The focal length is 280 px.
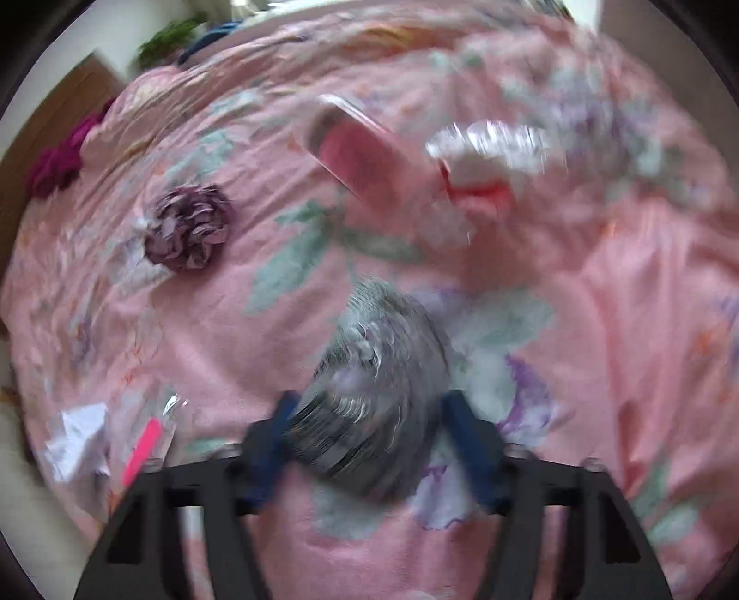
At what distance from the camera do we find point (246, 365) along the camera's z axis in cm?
11.2

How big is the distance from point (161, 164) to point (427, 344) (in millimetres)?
395

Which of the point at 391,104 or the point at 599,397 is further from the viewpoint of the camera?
the point at 391,104

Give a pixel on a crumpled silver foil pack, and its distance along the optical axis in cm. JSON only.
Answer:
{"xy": [374, 383], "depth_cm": 9.8}

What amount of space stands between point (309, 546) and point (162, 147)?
519mm

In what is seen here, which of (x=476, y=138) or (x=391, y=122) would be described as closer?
(x=476, y=138)

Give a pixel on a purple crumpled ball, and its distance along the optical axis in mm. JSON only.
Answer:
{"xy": [190, 229], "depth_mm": 148}

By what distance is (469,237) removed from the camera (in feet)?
0.48

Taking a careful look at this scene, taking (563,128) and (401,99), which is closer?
(563,128)

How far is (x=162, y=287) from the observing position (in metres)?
0.17

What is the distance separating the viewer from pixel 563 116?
6.26 inches

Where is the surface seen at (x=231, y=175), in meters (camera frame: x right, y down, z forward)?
(-0.120, -0.124, 0.198)

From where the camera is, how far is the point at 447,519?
3.22 inches

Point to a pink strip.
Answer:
[141,450]

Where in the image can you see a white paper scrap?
[79, 439]

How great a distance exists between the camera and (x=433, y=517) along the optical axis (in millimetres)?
82

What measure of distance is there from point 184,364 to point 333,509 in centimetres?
10.5

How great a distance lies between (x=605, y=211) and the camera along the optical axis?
149mm

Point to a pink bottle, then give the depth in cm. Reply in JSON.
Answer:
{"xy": [365, 157], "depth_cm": 14.2}

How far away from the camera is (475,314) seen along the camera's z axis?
13.1 centimetres

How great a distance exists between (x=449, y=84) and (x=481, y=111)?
0.05m

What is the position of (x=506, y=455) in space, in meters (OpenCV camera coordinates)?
(0.039, 0.039, 0.070)
